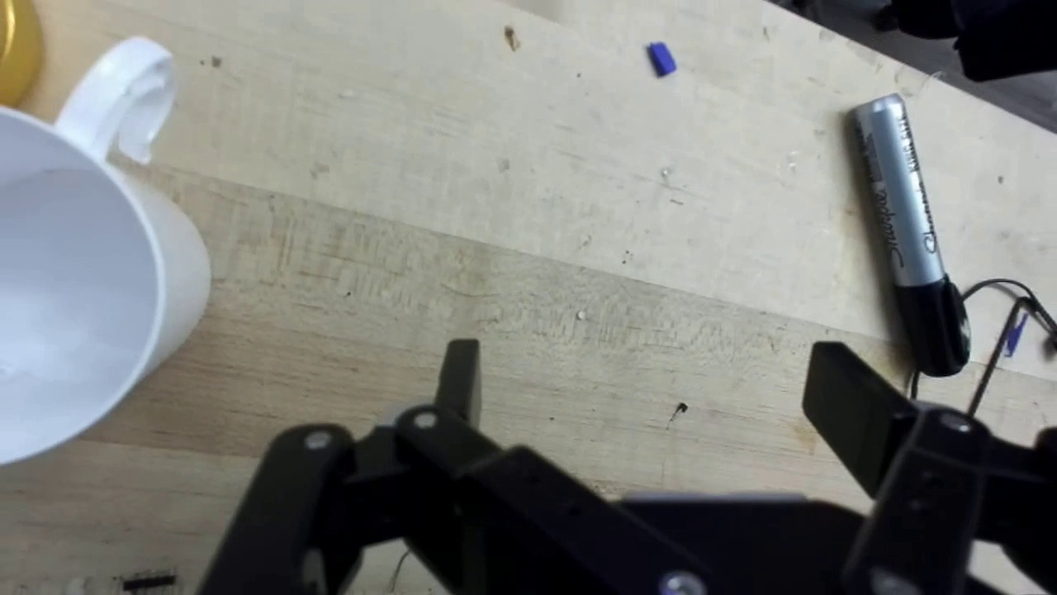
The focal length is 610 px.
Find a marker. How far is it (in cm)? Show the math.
Pixel: (905, 199)
Edges: (870, 102), (952, 374)
Apparent span = sqrt((952 - 870)**2 + (374 - 102)**2) = 284 px
Actual span ~ 14.2 cm
Depth = focal length * actual span / apparent span = 610 * 14.2 / 284 = 30.5 cm
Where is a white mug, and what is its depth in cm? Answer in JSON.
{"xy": [75, 282], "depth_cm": 18.8}
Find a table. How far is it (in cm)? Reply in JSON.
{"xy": [397, 206], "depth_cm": 22.5}
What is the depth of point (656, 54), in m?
0.253
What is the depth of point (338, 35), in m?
0.214
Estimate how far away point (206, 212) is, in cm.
20.4
